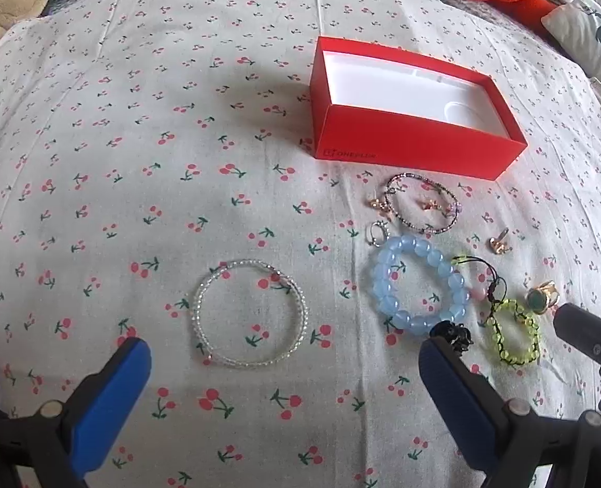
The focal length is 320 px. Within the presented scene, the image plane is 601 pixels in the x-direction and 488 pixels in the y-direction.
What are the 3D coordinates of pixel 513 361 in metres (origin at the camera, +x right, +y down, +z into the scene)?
(0.142, 0.076, 0.166)

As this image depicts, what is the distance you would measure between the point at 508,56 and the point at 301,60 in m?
0.389

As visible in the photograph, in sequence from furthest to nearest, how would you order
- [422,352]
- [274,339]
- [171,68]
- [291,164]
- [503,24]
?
[503,24] > [171,68] > [291,164] > [274,339] > [422,352]

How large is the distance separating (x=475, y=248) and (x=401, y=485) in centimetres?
16.8

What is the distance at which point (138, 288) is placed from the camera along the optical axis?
0.554 ft

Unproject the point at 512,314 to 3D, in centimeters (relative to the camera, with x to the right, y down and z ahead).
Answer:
(15.5, 5.0, 19.0)

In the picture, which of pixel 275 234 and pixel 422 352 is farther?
pixel 275 234

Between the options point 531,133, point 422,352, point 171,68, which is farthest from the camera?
point 531,133

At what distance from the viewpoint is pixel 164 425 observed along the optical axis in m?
0.134

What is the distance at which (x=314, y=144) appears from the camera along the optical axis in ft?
0.790

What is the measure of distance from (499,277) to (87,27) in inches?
22.82

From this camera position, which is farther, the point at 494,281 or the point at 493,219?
the point at 493,219

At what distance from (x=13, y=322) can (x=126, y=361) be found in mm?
157

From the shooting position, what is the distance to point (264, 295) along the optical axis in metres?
0.179

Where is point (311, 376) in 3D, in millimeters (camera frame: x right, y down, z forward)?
(6, 69, 157)

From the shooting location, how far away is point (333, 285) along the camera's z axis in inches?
7.36

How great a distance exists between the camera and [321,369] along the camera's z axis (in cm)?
16.0

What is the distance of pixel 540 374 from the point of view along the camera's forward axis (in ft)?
0.533

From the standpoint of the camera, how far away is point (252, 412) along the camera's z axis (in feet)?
0.471

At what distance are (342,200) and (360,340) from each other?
96 millimetres

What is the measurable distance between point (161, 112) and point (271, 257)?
16.8cm

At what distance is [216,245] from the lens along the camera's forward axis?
0.187 meters

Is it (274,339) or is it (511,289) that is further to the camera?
(511,289)
